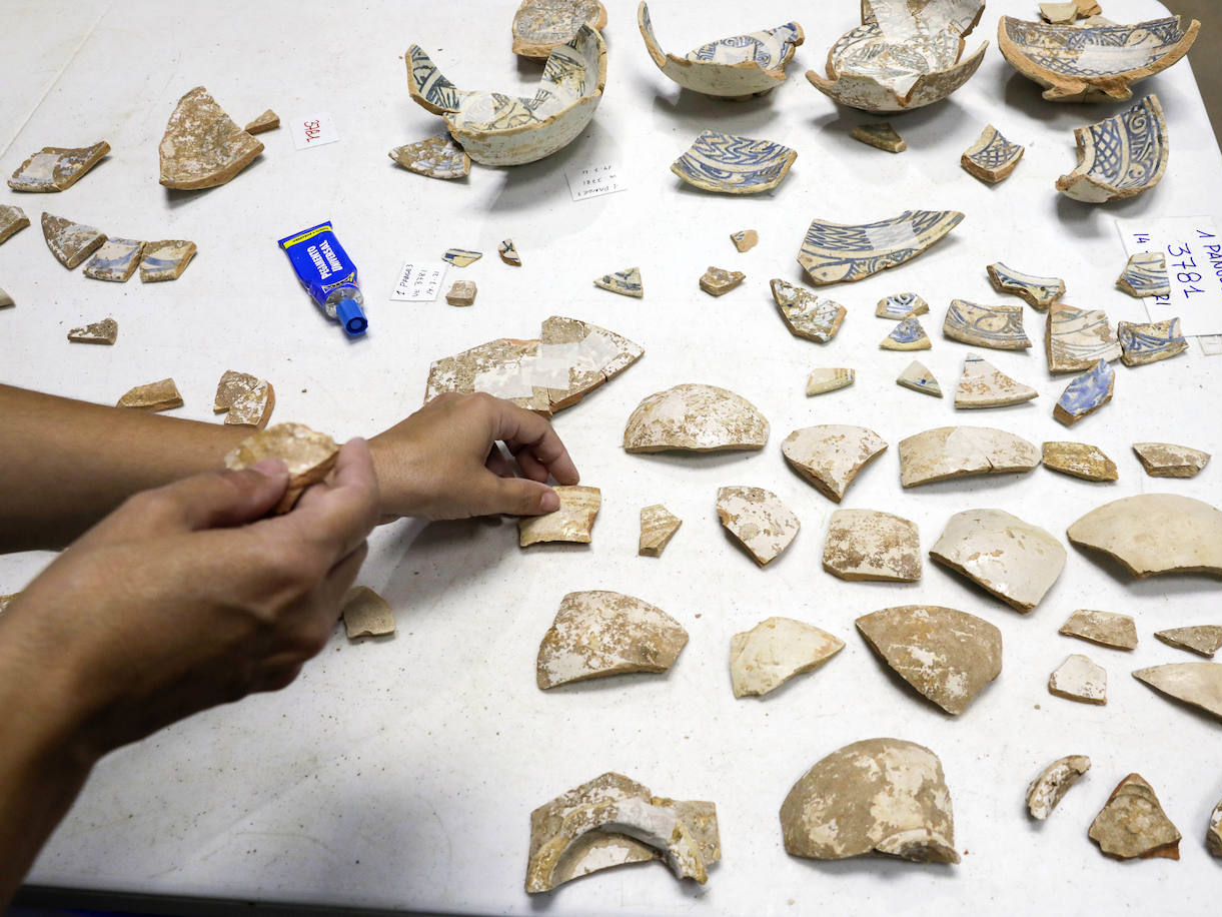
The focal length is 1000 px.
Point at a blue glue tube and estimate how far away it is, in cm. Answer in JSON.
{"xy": [327, 275], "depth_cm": 77.7}
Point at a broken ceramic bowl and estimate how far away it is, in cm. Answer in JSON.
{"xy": [1094, 55], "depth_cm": 91.0}
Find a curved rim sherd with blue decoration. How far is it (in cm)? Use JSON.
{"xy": [871, 243], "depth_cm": 78.4}
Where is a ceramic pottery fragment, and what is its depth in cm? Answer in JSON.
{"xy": [1166, 537], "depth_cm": 62.8}
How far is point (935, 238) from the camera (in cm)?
77.8
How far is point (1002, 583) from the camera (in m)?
0.616
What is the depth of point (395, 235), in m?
0.820
